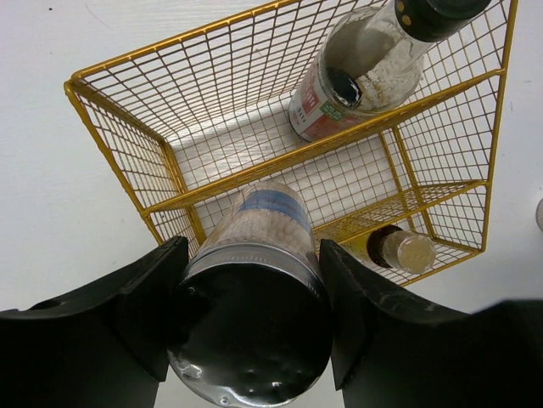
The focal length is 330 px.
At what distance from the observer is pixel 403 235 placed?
24.1cm

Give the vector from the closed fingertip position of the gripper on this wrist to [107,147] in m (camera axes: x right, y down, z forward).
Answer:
(-0.082, -0.050, 0.034)

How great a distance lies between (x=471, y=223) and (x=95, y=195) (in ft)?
1.558

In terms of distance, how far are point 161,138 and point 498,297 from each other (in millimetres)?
472

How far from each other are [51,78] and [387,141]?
410 mm

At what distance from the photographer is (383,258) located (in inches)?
10.26

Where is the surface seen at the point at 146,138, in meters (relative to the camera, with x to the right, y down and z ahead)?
(-0.113, -0.065, 0.316)

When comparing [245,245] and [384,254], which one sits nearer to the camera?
[245,245]

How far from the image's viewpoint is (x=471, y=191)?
43.0 centimetres

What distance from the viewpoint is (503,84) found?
0.733 feet

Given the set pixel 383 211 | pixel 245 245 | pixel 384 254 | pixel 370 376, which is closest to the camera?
pixel 370 376

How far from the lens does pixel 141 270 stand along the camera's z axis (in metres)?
0.104

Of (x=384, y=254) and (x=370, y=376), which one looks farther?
(x=384, y=254)

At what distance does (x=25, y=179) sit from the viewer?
0.388m

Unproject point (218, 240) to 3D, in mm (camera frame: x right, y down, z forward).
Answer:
(-18, 13, 130)

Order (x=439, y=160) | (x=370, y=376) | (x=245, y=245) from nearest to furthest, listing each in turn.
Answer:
(x=370, y=376)
(x=245, y=245)
(x=439, y=160)

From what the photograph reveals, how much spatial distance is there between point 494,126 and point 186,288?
0.259 metres

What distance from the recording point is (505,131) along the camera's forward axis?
429 millimetres

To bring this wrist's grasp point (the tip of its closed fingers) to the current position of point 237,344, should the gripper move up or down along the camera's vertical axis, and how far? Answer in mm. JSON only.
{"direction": "down", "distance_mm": 24}

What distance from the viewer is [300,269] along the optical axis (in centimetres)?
10.6

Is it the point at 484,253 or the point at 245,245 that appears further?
the point at 484,253

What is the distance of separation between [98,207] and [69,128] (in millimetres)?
98

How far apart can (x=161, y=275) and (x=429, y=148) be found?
0.410m

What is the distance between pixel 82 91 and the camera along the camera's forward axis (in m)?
0.179

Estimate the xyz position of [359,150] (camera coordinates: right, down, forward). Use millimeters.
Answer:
(117, -71, 415)

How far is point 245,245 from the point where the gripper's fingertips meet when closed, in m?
0.035

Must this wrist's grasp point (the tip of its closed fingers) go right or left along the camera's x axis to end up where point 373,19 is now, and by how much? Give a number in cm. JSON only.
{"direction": "right", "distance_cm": 6.2}
